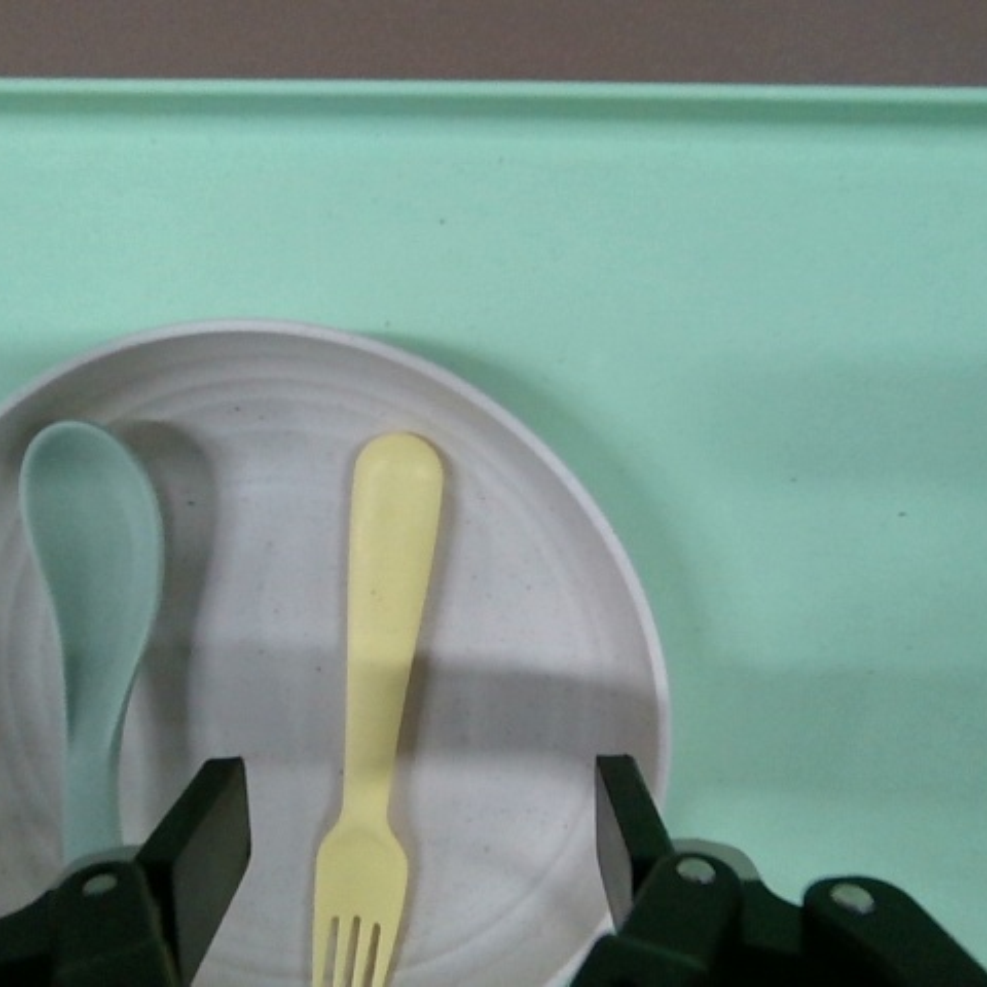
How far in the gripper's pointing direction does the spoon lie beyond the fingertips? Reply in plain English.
Roughly 4.5 cm ahead of the tips.
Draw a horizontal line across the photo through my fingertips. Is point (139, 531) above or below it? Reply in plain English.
In the photo, point (139, 531) is above the fingertips.
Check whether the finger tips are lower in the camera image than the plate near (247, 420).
Yes.
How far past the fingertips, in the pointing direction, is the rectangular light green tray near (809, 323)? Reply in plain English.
Something like 3.8 cm.
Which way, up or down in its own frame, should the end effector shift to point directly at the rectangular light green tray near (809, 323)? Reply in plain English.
It's up in the gripper's frame.
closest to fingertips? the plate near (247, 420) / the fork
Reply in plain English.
The answer is the fork.
